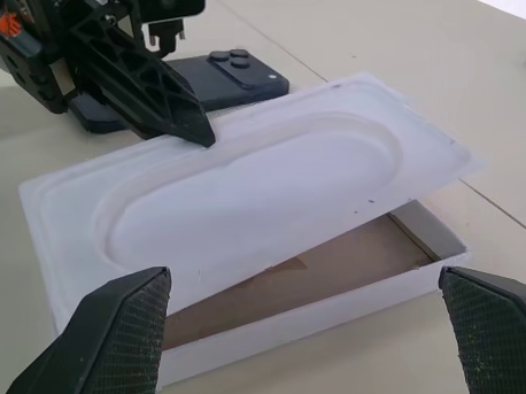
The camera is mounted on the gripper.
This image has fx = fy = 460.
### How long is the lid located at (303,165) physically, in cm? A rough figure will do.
18 cm

